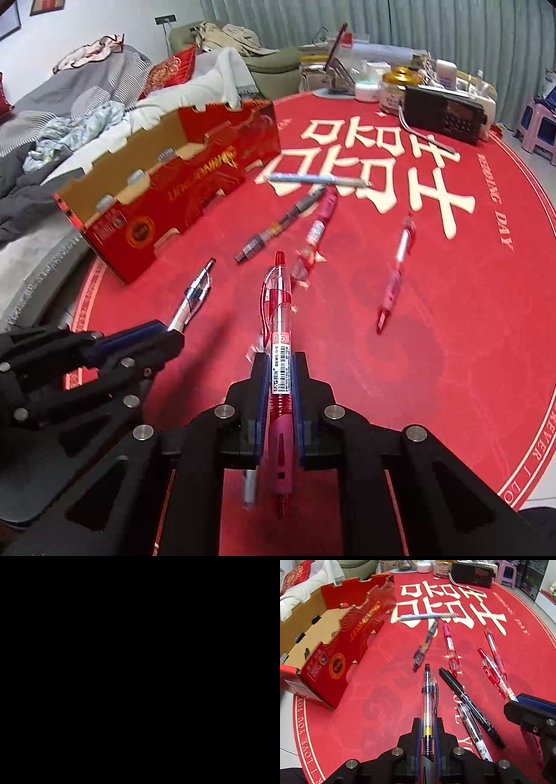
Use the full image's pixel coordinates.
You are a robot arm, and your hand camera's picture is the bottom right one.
Query: how far pixel (433, 765) from the open red cardboard box at (317, 636)
Roughly is fine.
Result: 14in
Query: Along the viewing direction, how far away is the open red cardboard box at (317, 636)? Roughly is fine.
Result: 12in
Query: Identify the one closer to the camera: the white pen at (475, 738) or the black marker at (469, 704).
Result: The white pen
Query: In this picture, how far from the camera is the red round mat at (382, 694)? Roughly is fine.
Result: 8in
Query: At what distance from the camera does the red pen at (493, 672) appear? Roughly is fine.
Result: 5in
Query: Has the dark pen at (426, 645) got more than 4in of space between it and the camera?
Result: Yes
Query: Report the depth value at pixel (312, 664). Roughly is fine.
Result: 5in
Query: Estimate how far the white pen at (475, 738) lies from pixel (474, 647) in the physical scene. Roughly is fine.
Result: 6in
